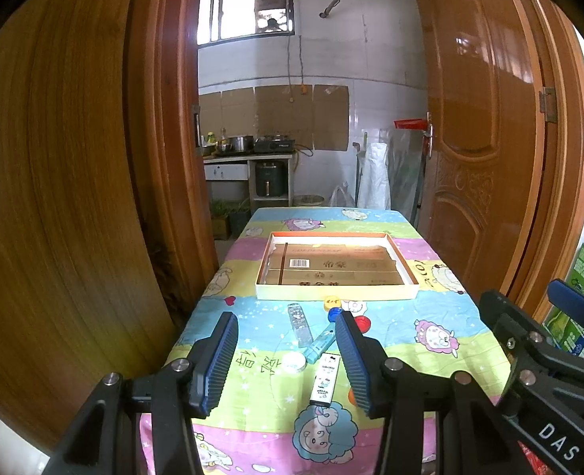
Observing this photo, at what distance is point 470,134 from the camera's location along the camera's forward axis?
687 millimetres

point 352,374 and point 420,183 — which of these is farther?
point 420,183

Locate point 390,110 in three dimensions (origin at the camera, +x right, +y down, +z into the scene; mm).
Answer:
(966, -1258, 2023)

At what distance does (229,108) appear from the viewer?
83.67 inches

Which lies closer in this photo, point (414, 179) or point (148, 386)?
point (148, 386)

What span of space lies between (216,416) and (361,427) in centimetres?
16.8

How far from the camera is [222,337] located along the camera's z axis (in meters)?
0.092

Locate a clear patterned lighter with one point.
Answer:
(299,326)

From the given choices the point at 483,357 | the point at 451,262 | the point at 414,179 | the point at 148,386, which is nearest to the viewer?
the point at 148,386

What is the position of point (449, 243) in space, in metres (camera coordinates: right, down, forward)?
(0.699, 0.014, 0.926)

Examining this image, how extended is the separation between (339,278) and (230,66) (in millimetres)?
2426

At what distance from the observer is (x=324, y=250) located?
0.574 m

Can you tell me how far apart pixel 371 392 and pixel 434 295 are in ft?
1.428

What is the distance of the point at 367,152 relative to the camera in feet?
5.189

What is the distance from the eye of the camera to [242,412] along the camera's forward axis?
0.225 meters

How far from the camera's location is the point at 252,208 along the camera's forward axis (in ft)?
6.701

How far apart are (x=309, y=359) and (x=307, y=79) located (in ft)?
7.778

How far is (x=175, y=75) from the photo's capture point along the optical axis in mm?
302

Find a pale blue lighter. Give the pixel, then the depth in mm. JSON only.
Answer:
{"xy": [321, 342], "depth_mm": 318}

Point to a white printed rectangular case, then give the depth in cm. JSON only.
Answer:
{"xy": [324, 379], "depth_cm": 26.2}

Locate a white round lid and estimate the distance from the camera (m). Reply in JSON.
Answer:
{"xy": [293, 363], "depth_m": 0.291}
